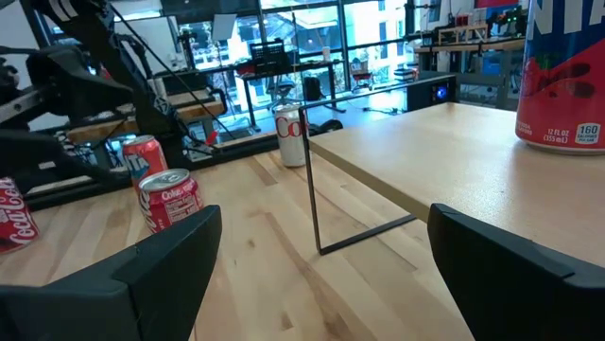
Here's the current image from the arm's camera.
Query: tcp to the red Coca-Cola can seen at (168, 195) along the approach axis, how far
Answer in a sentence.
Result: Ignoring sideways offset, the red Coca-Cola can seen at (168, 195) is ahead of the fingertips along the approach axis by 23.5 centimetres.
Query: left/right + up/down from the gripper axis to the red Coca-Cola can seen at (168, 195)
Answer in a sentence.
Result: Aligning the claw with the red Coca-Cola can seen at (168, 195) in the end effector's frame takes 17.4 centimetres to the left and 10.3 centimetres down.
